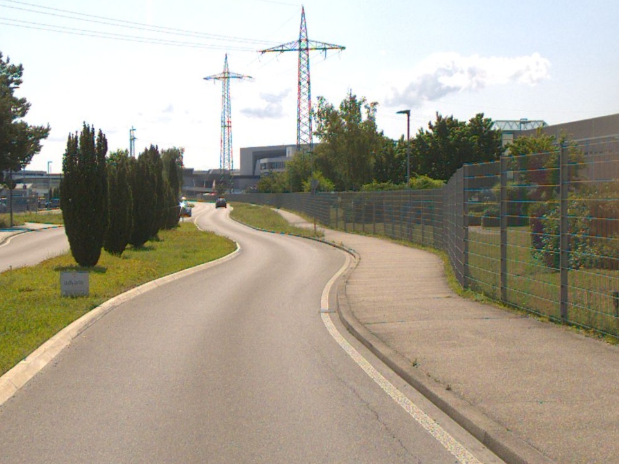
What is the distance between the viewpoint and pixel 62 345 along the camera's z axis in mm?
11657

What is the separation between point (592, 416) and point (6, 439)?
3977mm

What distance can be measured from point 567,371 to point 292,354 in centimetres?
313

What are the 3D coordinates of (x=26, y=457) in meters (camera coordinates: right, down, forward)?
(-1.76, 1.34, 6.37)

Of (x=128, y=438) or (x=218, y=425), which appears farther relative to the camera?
(x=218, y=425)

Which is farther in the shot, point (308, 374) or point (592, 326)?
point (592, 326)

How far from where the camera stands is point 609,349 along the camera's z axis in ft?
34.1

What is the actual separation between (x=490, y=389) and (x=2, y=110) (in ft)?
179

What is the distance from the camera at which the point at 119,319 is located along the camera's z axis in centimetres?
1467

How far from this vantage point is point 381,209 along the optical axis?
160ft

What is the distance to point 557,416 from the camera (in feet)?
23.8

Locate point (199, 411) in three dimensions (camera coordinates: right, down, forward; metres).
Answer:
(-0.84, 1.31, 7.93)

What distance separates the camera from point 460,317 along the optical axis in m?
13.6

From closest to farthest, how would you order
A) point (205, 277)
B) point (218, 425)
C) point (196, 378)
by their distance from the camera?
point (218, 425), point (196, 378), point (205, 277)

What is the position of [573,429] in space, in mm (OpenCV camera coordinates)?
(1713, 1228, 6934)

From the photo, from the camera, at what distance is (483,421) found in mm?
7308

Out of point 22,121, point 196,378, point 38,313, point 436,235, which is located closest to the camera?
point 196,378

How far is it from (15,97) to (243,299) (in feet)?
165

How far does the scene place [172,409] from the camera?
7989mm

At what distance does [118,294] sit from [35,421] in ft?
34.0

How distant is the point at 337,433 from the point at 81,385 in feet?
9.61

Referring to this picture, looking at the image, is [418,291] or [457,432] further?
[418,291]

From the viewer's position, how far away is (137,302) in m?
17.5
